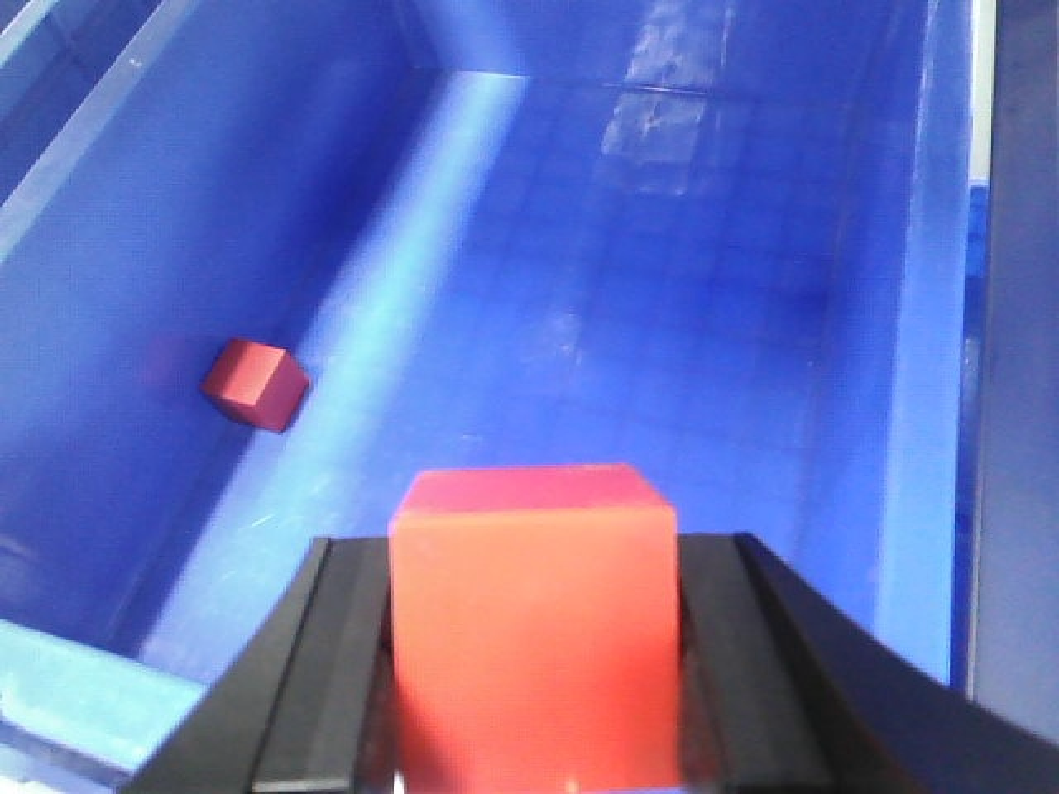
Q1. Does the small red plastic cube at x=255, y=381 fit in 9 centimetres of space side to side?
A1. yep

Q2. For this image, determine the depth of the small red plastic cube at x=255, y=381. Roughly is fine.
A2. around 42 centimetres

